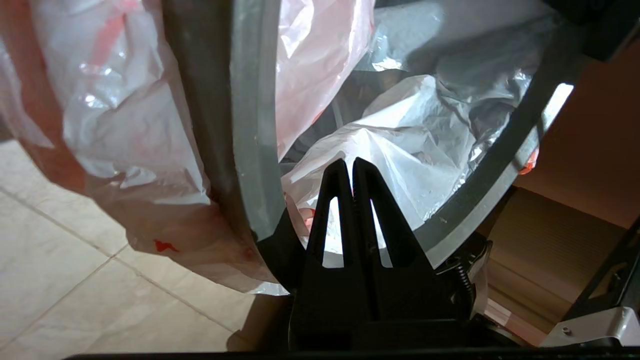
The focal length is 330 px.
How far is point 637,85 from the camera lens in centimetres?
84.1

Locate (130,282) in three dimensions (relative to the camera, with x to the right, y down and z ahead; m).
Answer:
(-0.233, 0.123, 0.397)

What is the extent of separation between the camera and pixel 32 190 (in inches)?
11.45

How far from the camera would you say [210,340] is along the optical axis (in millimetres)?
549

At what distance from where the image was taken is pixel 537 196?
1.187 m

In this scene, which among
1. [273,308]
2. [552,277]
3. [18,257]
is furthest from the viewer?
[552,277]

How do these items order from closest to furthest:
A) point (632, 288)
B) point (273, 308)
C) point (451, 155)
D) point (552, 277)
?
point (451, 155), point (632, 288), point (273, 308), point (552, 277)

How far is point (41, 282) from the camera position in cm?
32.6

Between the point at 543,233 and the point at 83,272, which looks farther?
the point at 543,233

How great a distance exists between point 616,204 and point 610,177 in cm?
9.0

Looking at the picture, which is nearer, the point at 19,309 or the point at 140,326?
the point at 19,309

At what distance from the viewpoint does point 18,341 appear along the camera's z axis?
333 millimetres

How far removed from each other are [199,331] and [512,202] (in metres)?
1.152

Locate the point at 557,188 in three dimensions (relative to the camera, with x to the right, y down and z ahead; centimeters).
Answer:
(83.4, 2.1, 112.5)

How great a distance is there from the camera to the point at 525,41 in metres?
0.226

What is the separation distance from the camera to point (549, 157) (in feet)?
3.632

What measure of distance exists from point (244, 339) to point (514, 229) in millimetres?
1016

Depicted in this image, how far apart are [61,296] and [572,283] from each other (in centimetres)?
131.9

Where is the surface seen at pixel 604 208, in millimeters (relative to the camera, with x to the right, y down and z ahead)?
(919, 84, 1035)

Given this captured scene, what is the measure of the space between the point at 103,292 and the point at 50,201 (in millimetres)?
133

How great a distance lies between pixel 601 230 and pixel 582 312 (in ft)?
2.501

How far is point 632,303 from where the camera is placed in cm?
45.2

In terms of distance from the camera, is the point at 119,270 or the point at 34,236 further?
the point at 119,270
